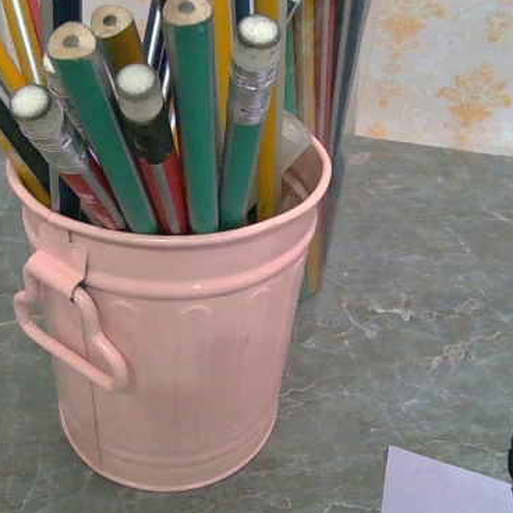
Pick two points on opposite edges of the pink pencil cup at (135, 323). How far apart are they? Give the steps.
Real size ≈ 8.6 cm
Endpoints: (26, 332), (294, 312)
Size in pixels = √((294 - 26)² + (332 - 312)²) = 269 px
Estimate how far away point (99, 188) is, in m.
0.131
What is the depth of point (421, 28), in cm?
43.0
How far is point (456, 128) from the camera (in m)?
0.469
